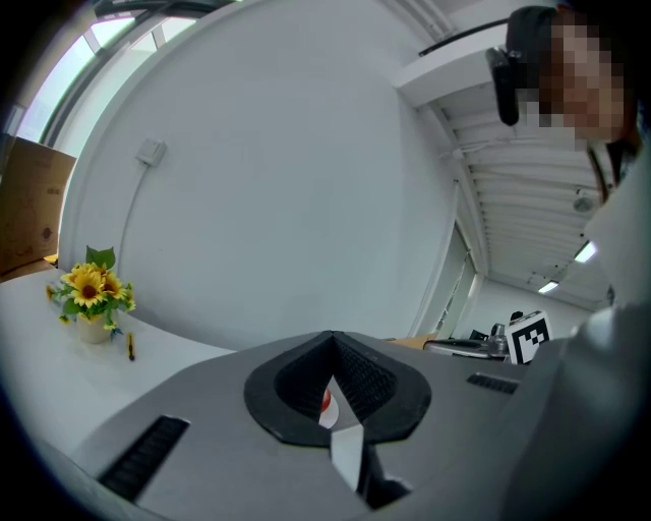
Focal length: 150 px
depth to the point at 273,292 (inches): 22.6
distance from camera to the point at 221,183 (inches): 16.3
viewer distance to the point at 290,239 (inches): 22.4
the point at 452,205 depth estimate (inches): 48.2
